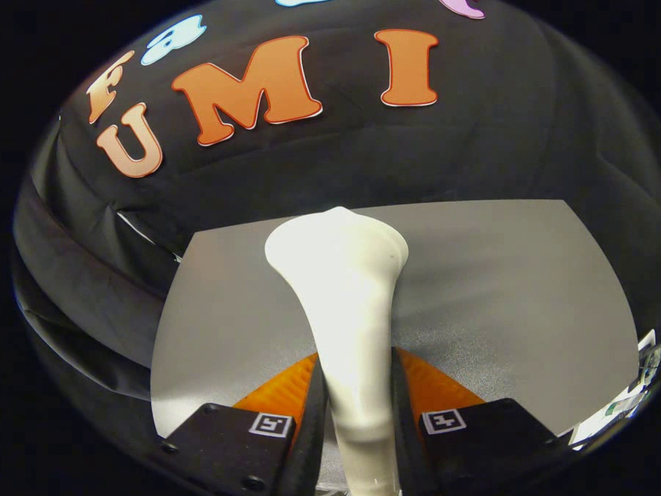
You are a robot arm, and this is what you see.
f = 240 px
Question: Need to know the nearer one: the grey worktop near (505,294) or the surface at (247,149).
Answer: That would be the grey worktop near (505,294).

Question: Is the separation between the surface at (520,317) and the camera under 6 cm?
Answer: no

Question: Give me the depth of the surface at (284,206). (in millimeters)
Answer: Approximately 840 mm.

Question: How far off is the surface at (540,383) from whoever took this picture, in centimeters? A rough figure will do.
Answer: Roughly 9 cm from the viewpoint.

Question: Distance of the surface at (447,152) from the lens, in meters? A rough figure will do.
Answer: The camera is 0.73 m from the surface at (447,152).

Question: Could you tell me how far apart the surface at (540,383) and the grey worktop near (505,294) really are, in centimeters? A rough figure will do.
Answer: Roughly 10 cm in a straight line.

